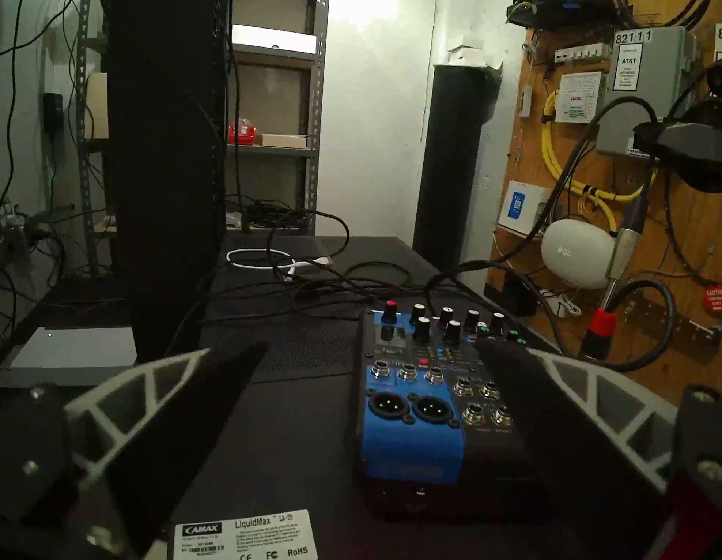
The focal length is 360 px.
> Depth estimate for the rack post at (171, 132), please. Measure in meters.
0.450 m
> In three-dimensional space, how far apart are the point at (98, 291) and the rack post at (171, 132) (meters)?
0.892 m
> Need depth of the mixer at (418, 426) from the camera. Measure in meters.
0.182 m
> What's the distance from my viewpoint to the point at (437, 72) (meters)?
1.634 m
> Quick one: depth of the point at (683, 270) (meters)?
0.876 m
